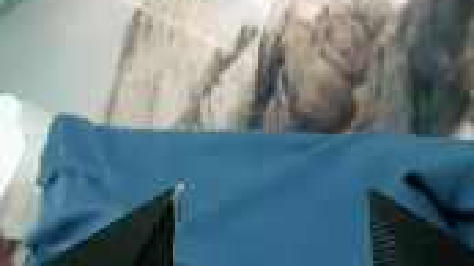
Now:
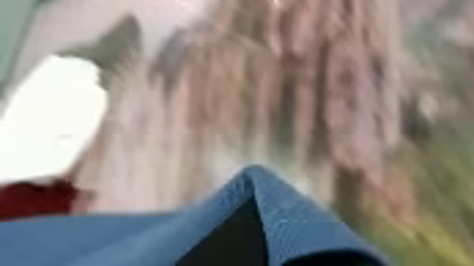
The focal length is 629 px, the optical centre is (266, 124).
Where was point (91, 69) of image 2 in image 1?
[17, 111]
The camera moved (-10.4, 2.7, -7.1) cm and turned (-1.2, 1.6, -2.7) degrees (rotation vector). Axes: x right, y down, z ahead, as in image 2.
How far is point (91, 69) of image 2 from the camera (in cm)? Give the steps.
Same point in image 1: (17, 111)
Lens distortion: small
Corrected for the turn = (17, 111) rotated by (1.2, -1.6, 2.7) degrees = (-3, 85)
Parallax in x = -3 - 91 = -94 px
Pixels from centre = -3 - 266 = -269 px
Depth = (focal length * move right - pixels from centre * move ahead) / parallax = (629 * (-10.4) - (-269) * (-7.1)) / (-94) = (-6541.6 - 1909.9) / (-94) = -8451.5 / (-94) = 89.9 cm
